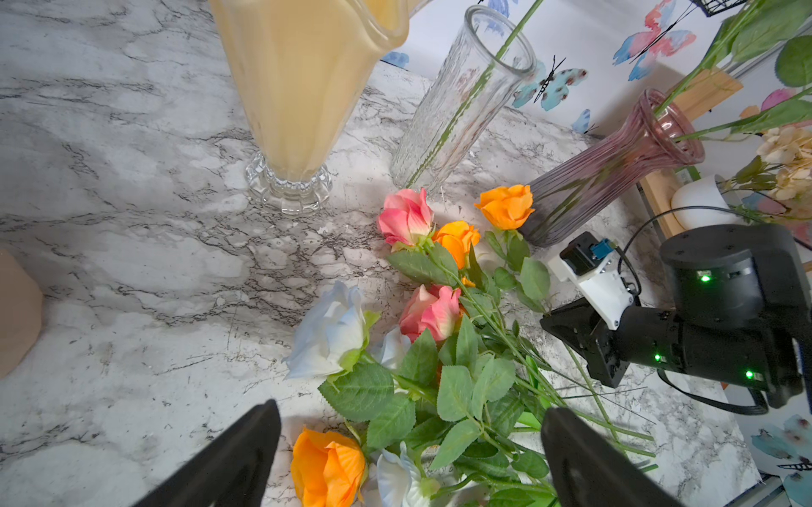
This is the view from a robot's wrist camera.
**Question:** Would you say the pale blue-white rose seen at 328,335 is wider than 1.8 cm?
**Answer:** Yes.

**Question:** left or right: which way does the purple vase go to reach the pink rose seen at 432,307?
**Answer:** left

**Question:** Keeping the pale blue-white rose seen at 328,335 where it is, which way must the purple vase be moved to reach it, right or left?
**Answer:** left

